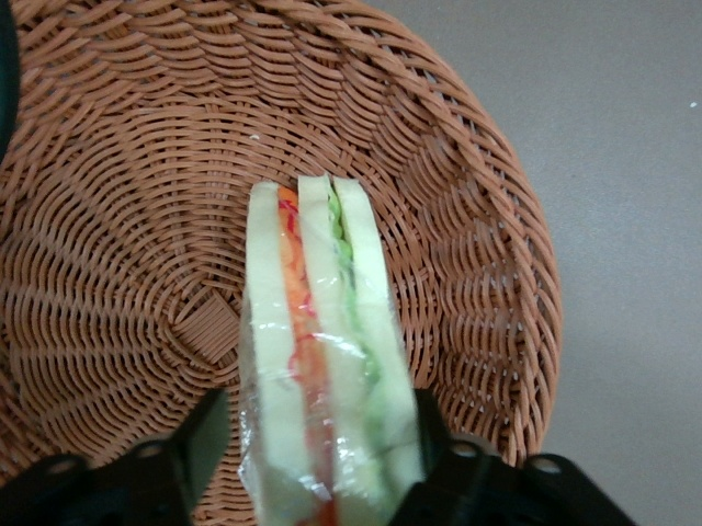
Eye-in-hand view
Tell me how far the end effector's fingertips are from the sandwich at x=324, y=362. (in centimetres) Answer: 4.3 cm.
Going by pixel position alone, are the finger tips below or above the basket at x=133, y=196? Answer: Below.
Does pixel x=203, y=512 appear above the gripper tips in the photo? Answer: No.
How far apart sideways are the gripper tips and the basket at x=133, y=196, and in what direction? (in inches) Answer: Left: 3.6 in.
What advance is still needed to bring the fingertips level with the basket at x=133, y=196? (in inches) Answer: 1.9 in.
